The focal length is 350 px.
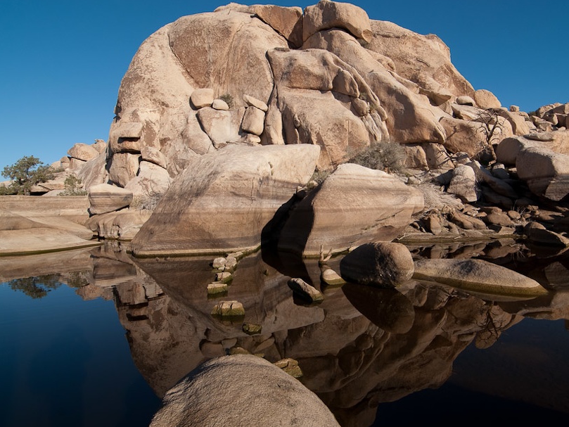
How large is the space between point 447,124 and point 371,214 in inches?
590

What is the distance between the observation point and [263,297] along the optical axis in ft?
22.9

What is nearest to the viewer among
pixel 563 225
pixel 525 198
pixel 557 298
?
pixel 557 298

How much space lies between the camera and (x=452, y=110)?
25.4m

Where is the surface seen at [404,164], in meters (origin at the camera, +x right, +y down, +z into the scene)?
(7.28, -2.98, 20.84)

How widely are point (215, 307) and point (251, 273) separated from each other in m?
3.00

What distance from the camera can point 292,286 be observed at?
24.3ft

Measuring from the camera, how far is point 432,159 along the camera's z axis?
847 inches

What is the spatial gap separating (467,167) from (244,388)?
1869 cm

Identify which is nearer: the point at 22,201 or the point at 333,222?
the point at 333,222

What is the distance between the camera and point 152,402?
3.58 m

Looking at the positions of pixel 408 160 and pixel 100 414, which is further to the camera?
pixel 408 160

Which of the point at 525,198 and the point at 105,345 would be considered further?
the point at 525,198

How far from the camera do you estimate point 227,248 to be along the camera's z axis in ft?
37.7

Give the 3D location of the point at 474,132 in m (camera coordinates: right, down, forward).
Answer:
(11.99, -5.10, 21.38)

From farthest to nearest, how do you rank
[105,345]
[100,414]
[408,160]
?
[408,160] → [105,345] → [100,414]

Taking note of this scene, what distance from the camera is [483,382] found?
12.0 ft

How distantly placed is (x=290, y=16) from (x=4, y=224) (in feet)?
79.1

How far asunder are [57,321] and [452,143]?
22234 millimetres

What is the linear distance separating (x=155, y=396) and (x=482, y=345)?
4.08 metres

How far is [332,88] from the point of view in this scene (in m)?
23.3

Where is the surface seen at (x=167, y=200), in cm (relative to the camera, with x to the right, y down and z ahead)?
(-388, -42, 1202)

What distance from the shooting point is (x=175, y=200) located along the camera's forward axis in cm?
1169
